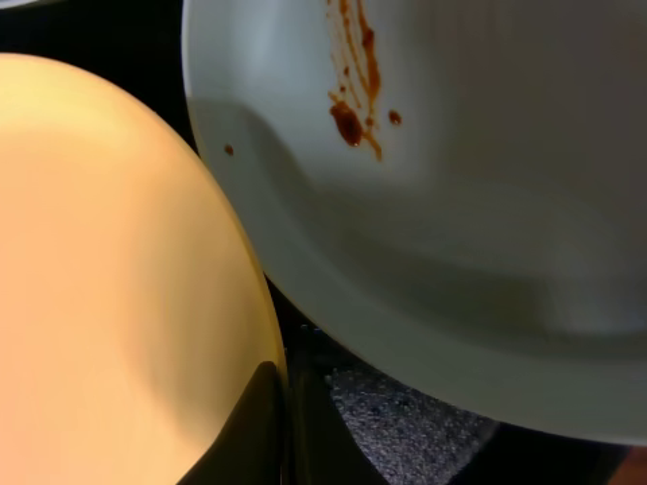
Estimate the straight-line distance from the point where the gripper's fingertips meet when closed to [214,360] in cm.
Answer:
2.2

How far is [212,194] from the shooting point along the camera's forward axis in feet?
0.34

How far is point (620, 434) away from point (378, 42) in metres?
0.11

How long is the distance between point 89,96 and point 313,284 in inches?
2.99

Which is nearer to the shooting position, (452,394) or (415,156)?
(452,394)

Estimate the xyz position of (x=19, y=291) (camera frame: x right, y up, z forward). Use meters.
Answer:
(-0.086, -0.014, 0.116)

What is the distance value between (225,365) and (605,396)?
0.276 feet

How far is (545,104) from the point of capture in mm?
117

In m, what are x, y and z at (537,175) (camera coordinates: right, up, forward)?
(0.054, 0.017, 0.117)

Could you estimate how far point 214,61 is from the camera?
0.12 m

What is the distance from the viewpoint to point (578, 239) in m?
0.11

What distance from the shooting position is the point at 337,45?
12.3 cm

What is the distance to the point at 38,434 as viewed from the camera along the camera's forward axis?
0.12m

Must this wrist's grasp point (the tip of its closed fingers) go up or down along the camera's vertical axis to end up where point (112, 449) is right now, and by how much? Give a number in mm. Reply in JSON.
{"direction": "down", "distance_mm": 22}

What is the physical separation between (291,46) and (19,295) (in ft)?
0.34

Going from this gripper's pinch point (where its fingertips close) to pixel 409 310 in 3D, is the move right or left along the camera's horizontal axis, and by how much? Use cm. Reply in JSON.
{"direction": "right", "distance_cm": 3.1}

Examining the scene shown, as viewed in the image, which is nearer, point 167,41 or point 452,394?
point 452,394

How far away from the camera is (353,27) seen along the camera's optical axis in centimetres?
12.2

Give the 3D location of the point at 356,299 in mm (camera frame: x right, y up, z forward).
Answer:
(8, -14, 110)

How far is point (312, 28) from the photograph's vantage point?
0.402 feet

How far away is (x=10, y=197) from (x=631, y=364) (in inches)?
6.39

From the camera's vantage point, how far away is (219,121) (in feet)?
0.38

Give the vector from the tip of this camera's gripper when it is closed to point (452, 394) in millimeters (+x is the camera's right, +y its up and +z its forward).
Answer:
(38, 1, 6)

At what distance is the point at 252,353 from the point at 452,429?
6.3 centimetres
